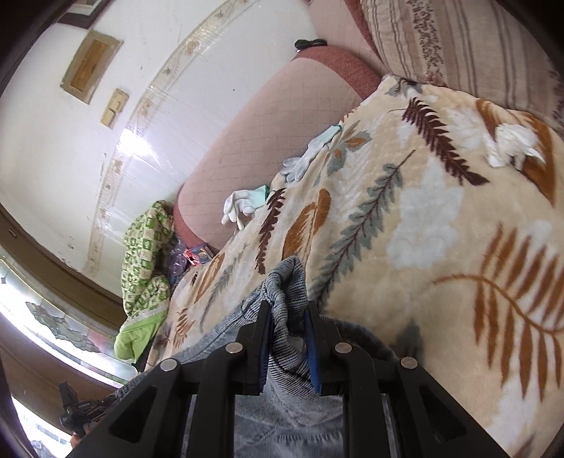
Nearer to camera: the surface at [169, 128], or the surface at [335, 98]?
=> the surface at [335, 98]
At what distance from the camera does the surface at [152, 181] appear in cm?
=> about 80.0 centimeters
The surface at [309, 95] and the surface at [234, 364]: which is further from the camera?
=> the surface at [309, 95]
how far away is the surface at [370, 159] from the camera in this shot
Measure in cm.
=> about 30.4 centimeters
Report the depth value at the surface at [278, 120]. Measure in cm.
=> about 48.9 centimeters
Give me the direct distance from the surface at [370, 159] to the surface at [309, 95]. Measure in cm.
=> about 29.8 centimeters
